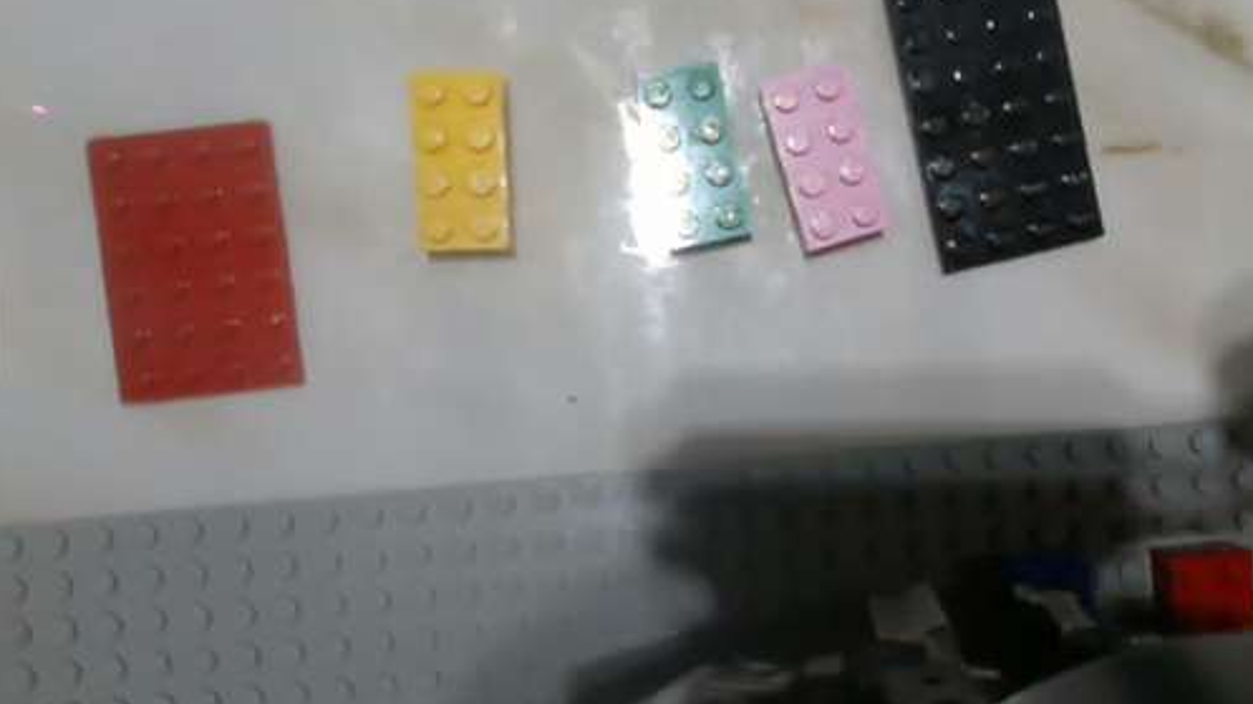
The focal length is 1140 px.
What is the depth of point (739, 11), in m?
0.216
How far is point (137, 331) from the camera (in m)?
0.206
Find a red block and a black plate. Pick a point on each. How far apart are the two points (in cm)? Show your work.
Red block: at (1203, 584), depth ≈ 21.6 cm
Black plate: at (987, 89), depth ≈ 21.8 cm
Gap across the image ≈ 10.2 cm
Depth gap = 21.8 − 21.6 = 0.2 cm
Distance = √(gap across the image² + depth gap²) = √(10.2² + 0.2²) = 10.2 cm
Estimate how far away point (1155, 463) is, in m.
0.226
